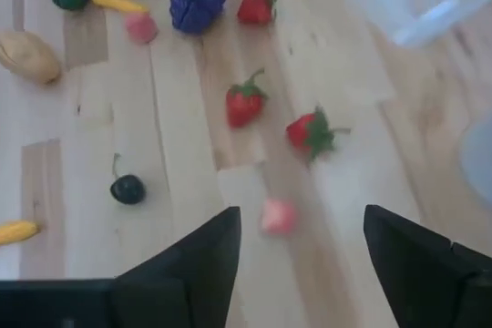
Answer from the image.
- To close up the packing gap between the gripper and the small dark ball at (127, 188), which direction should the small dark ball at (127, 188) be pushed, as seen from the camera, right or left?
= right
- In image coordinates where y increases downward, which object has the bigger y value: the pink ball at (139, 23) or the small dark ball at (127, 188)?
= the small dark ball
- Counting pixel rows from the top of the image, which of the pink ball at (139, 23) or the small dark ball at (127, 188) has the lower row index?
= the pink ball
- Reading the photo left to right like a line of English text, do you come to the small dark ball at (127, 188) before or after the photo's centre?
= before
